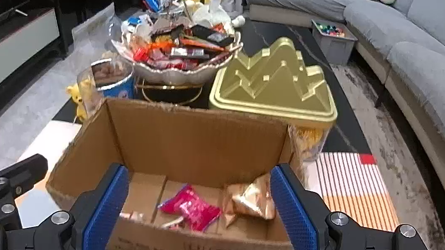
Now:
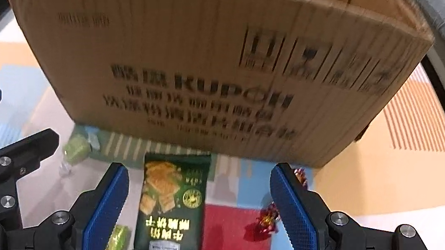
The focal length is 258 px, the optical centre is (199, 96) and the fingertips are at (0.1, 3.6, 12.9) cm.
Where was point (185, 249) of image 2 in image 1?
out of view
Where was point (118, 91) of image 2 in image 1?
[122, 245]
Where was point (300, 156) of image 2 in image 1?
out of view
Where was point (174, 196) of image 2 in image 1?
out of view
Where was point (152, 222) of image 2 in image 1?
out of view
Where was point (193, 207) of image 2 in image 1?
out of view
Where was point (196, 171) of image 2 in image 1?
out of view
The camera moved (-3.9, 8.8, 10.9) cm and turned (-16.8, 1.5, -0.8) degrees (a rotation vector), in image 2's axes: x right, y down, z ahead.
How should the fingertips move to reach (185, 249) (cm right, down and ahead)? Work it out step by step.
In image 1: out of view, so can't triangulate
Estimated depth ≈ 15.1 cm
Right of the camera ≈ -1.0 cm
Down from the camera ≈ 10.3 cm
From the fingertips = (right, down, depth) − fingertips = (-1.0, 10.3, 15.1) − (0.1, 3.6, 12.9) = (-1.1, 6.7, 2.2) cm
Between the fingers? no
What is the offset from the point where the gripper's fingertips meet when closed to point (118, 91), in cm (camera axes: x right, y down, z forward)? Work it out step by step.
In image 1: (122, 245)
Lens distortion: too large to triangulate
Estimated depth ≈ 16.2 cm
Right of the camera ≈ -5.3 cm
Down from the camera ≈ -0.3 cm
From the fingertips = (right, down, depth) − fingertips = (-5.3, -0.3, 16.2) − (0.1, 3.6, 12.9) = (-5.4, -3.9, 3.3) cm
Between the fingers? no
